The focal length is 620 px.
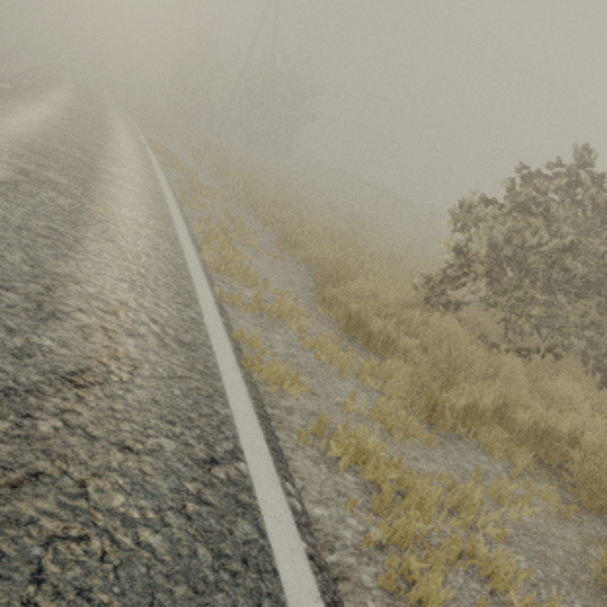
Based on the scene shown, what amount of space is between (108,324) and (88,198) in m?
4.19

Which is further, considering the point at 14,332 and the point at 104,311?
the point at 104,311

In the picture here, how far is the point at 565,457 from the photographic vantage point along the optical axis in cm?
561

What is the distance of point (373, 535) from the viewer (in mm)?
2976

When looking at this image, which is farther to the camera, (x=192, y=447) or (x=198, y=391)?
(x=198, y=391)

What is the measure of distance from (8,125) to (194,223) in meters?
3.41

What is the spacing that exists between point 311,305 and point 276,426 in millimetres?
4099

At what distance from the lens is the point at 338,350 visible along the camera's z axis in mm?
6262

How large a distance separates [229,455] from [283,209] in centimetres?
1065

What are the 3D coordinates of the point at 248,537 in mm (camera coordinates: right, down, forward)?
(-223, 980, 2504)

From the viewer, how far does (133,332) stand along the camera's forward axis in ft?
13.9

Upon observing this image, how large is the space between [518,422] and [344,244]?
19.6 feet

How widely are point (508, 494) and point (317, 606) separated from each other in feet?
7.80

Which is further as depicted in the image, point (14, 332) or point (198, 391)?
point (198, 391)

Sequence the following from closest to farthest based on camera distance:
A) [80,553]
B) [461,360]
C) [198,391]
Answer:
1. [80,553]
2. [198,391]
3. [461,360]

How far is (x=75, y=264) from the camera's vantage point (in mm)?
5134

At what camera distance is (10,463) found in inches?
93.6

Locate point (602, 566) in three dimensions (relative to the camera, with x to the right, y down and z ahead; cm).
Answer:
(177, 156, 338)

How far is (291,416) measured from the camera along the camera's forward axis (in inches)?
167

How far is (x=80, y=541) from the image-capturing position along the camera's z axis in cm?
210

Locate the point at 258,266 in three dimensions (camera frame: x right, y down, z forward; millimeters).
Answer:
(-601, -461, 9097)

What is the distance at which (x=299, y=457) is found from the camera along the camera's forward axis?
3.66 meters

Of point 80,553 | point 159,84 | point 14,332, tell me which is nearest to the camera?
point 80,553
